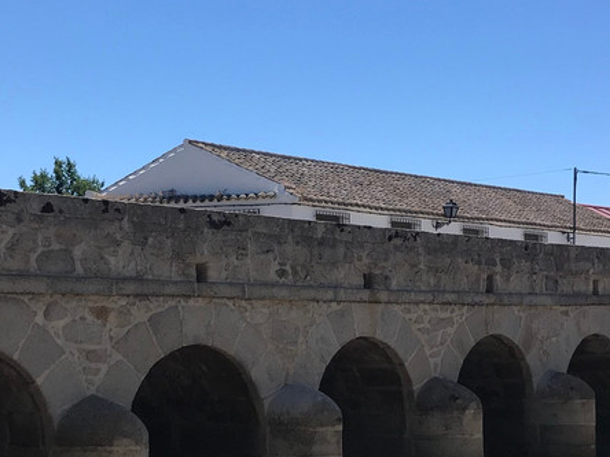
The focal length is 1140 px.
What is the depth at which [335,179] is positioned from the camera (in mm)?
28201

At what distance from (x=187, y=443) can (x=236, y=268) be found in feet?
7.07

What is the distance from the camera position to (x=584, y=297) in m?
14.7

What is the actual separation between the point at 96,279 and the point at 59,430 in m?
1.24

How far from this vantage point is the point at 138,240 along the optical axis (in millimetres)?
9478

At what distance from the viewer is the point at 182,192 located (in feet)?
91.8

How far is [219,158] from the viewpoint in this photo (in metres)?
27.1

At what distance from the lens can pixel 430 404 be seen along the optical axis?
40.3ft

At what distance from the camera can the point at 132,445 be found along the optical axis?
8604 mm

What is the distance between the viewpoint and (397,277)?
40.0 feet

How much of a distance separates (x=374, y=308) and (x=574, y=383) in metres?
3.50

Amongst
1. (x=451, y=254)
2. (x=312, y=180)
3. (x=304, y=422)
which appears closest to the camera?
(x=304, y=422)

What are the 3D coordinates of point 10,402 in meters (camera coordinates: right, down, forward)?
(-2.34, 1.39, 8.98)

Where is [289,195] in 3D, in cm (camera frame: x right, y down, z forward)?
(-35, -71, 2529)

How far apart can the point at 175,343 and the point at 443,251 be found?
4136mm

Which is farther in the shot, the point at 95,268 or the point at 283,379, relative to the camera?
the point at 283,379

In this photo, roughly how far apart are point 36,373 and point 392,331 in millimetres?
4591

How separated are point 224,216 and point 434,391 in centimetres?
362

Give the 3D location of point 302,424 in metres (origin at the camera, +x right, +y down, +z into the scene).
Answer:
(-0.02, 1.82, 10.42)

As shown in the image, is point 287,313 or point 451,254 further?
point 451,254

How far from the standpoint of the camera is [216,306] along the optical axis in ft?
33.3

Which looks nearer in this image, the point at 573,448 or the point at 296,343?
the point at 296,343

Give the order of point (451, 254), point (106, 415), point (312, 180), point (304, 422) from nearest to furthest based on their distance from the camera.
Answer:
point (106, 415)
point (304, 422)
point (451, 254)
point (312, 180)
